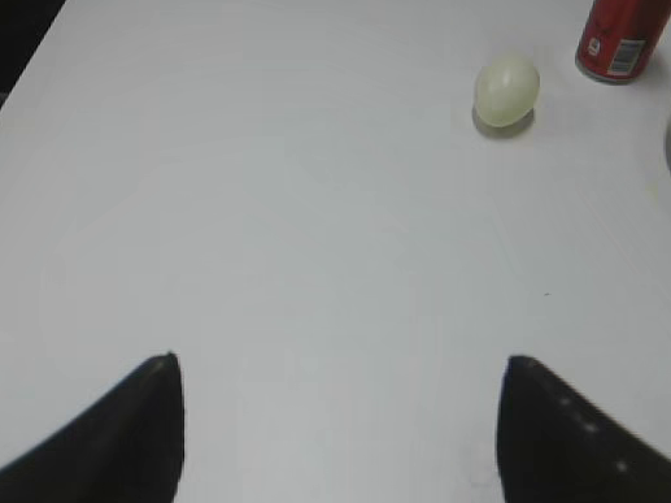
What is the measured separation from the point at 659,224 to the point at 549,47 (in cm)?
20.4

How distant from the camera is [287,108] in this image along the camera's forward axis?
0.520 metres

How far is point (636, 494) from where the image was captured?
7.6cm

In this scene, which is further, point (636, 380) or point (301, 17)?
point (301, 17)

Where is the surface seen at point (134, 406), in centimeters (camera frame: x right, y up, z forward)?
(-3.0, -2.3, 9.7)

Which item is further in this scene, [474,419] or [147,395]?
[474,419]

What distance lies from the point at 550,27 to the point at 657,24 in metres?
0.109

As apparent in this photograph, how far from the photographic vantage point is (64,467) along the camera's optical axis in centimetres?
8.1

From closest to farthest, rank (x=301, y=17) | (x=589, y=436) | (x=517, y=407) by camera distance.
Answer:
1. (x=589, y=436)
2. (x=517, y=407)
3. (x=301, y=17)

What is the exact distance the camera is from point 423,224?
0.446 meters

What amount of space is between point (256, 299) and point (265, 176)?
10.9 centimetres

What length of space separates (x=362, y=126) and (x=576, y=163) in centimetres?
16.4

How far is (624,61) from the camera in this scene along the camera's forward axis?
51.7cm

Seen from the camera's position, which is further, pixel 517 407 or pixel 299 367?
pixel 299 367

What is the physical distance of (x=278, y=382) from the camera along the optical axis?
37.5 cm

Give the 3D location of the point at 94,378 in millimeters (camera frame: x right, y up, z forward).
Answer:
(-142, -75, 377)

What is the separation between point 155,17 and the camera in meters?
0.598

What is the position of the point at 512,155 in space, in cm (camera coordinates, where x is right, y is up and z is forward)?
(13.4, 7.3, 48.6)

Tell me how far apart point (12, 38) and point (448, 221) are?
595 mm

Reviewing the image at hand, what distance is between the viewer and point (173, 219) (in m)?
0.451

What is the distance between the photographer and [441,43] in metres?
0.571

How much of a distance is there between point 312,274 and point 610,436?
335 mm

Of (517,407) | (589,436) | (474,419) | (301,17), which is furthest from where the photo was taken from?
(301,17)
